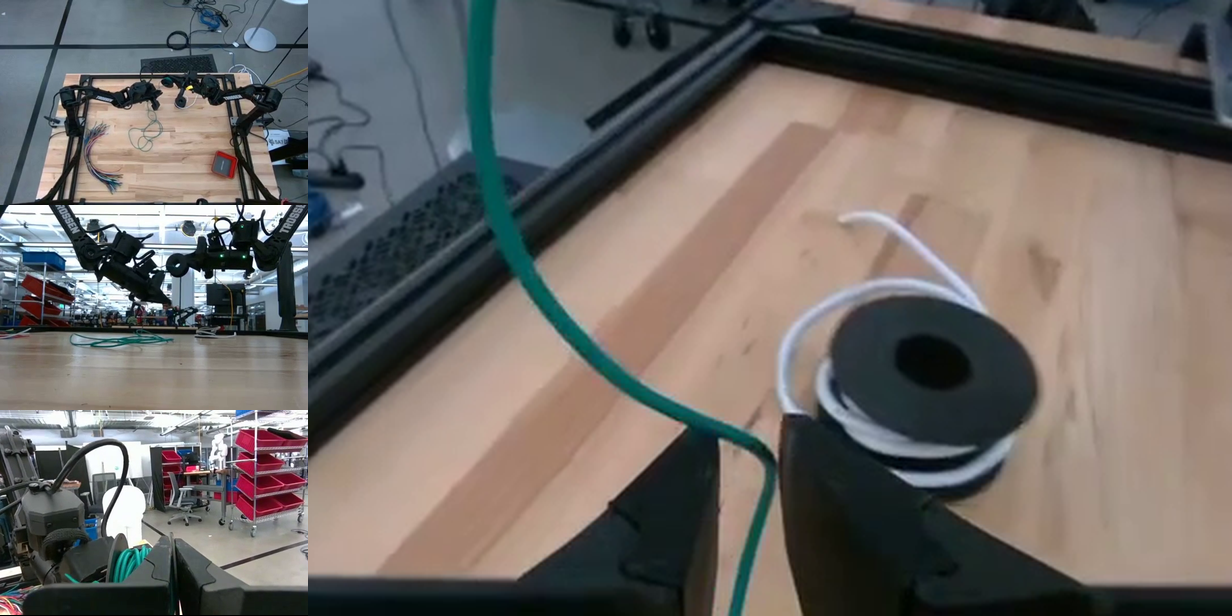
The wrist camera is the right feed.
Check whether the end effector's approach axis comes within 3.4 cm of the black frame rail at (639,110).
no
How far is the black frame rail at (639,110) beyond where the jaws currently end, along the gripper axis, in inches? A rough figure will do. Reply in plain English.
The gripper's remaining advance to be level with the black frame rail at (639,110) is 12 in.
